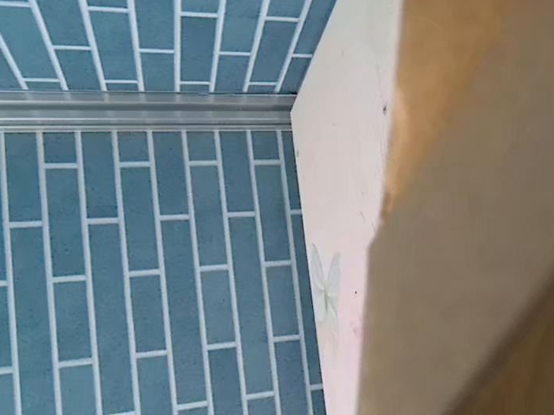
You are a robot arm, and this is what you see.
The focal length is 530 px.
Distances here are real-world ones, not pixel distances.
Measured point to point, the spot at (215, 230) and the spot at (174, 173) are 8.3 centimeters apart.
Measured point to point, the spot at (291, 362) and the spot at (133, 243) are 23.8 centimeters apart.
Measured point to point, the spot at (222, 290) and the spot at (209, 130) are 19.8 centimeters apart.
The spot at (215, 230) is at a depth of 69.6 centimeters.
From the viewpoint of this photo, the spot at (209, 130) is 73.1 centimeters away.
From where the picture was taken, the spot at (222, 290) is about 67.6 centimeters away.
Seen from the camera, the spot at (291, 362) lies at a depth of 66.6 centimeters.
